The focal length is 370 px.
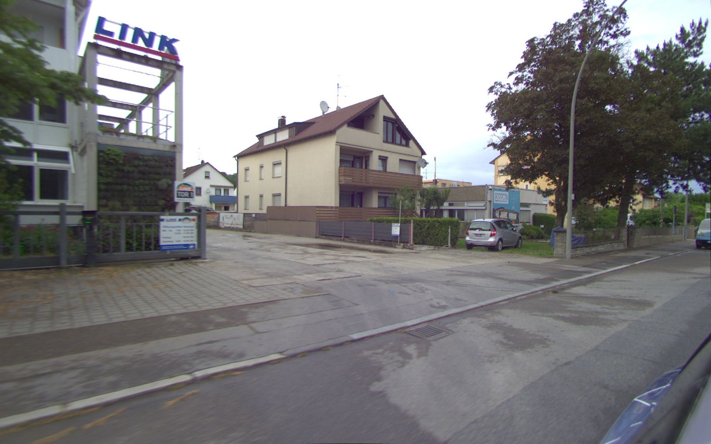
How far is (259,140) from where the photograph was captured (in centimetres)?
3457

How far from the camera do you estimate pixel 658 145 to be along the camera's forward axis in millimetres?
15275

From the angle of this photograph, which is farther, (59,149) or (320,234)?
(320,234)

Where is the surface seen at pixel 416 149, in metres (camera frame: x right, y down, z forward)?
(5.38, -5.40, 30.12)

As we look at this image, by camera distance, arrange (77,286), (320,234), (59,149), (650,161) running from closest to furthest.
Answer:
(77,286) → (59,149) → (650,161) → (320,234)

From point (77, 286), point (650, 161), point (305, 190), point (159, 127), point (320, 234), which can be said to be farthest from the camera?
point (305, 190)

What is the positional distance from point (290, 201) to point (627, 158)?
2178 centimetres

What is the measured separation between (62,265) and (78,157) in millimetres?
6165

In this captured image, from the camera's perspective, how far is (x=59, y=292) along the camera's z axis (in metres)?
6.54

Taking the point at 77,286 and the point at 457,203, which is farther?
the point at 457,203

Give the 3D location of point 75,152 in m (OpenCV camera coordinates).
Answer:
(-10.10, -2.32, 13.49)

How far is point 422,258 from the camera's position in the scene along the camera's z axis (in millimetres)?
13449

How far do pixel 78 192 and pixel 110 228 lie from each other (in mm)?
3649

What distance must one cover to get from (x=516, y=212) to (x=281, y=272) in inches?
1191

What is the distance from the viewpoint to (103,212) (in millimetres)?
9902

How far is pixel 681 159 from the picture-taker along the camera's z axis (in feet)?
63.5

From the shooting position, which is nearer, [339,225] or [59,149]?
[59,149]

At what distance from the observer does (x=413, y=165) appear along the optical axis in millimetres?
30343

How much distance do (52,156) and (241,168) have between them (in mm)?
22818

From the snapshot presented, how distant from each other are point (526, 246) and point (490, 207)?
14.1 m

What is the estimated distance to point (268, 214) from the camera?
2815 centimetres

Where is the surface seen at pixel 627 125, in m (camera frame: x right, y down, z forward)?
(11.82, -3.78, 15.70)

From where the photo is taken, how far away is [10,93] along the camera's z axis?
18.9 feet
